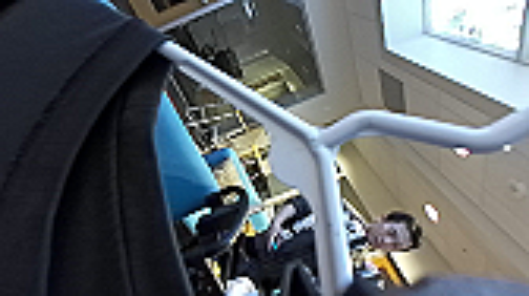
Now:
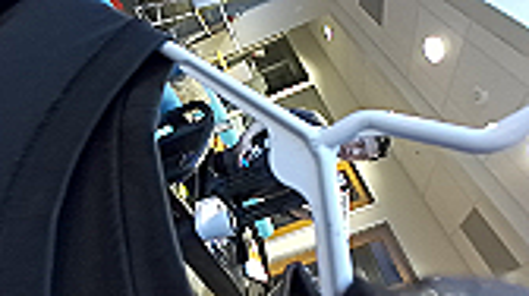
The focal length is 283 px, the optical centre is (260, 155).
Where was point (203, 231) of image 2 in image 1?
out of view
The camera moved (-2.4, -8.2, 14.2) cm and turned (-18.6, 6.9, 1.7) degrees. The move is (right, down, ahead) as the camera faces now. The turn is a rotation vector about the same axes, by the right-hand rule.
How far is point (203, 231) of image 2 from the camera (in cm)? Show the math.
Same point in image 1: out of view, so can't triangulate
Depth by eye ≈ 95.6 cm
